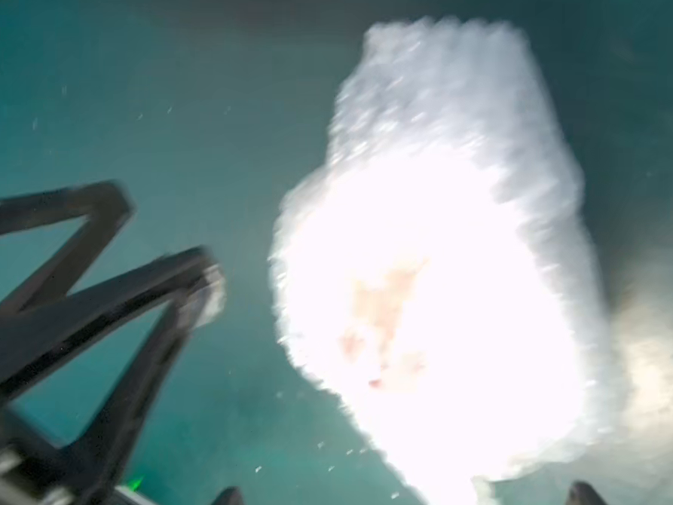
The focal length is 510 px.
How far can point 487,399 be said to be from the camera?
0.15 meters

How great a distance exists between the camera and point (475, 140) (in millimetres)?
141

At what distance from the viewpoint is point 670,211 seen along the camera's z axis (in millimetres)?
190

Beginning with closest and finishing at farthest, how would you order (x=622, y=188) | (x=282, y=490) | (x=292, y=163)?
(x=622, y=188) → (x=292, y=163) → (x=282, y=490)

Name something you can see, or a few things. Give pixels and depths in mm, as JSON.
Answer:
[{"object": "bubble wrap", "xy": [444, 280], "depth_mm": 152}]

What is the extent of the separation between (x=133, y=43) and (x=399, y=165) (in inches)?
10.05

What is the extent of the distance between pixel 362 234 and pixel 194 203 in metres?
0.21

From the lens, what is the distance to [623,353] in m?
0.21

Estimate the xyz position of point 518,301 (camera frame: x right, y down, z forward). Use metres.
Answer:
(0.053, 0.013, 0.140)

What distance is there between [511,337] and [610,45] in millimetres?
121

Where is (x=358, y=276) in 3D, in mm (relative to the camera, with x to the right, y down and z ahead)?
(8, 7, 170)

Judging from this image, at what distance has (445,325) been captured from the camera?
15.6 cm

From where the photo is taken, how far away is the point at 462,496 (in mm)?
175

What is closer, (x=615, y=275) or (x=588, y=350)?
(x=588, y=350)

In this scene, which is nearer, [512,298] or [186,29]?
[512,298]

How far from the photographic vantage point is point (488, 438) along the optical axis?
0.16 meters

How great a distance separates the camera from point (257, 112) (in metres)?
0.29

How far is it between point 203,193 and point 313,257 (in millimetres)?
182
